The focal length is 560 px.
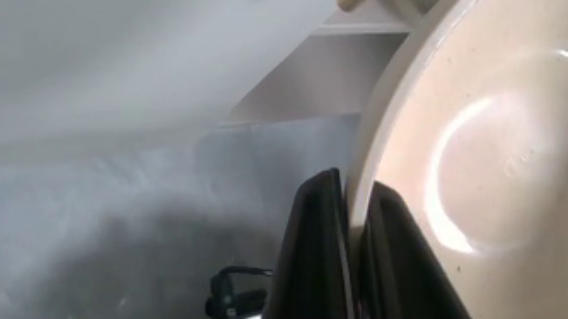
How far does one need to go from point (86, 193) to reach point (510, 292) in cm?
66.9

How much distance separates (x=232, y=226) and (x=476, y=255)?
0.668 metres

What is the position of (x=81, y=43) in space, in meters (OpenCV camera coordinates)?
(-0.117, -0.066, 0.336)

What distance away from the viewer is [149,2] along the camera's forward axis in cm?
30.3

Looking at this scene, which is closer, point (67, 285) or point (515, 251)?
point (515, 251)

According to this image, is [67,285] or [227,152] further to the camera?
[227,152]

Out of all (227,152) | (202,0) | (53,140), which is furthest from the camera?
(227,152)

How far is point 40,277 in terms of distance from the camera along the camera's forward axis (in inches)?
27.94

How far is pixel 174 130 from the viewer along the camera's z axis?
0.608 m

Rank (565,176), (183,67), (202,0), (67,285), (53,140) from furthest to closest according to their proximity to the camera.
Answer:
(67,285), (53,140), (183,67), (202,0), (565,176)

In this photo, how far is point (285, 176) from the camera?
0.873m

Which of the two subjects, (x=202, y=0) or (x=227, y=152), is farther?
(x=227, y=152)

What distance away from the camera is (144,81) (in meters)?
0.428

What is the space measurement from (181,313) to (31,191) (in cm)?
25.3

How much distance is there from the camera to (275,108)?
775 mm

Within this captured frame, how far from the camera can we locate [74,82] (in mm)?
398

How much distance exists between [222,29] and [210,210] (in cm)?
48.3

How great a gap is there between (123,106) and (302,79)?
1.186ft

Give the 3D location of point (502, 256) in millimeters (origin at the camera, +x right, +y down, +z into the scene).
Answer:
(71, 32, 175)

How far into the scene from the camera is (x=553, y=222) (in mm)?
177

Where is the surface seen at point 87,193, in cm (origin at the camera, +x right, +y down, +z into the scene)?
(-26.1, 4.7, 75.3)

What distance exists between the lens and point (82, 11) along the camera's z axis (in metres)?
0.296

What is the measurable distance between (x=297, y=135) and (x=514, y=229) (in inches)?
28.55
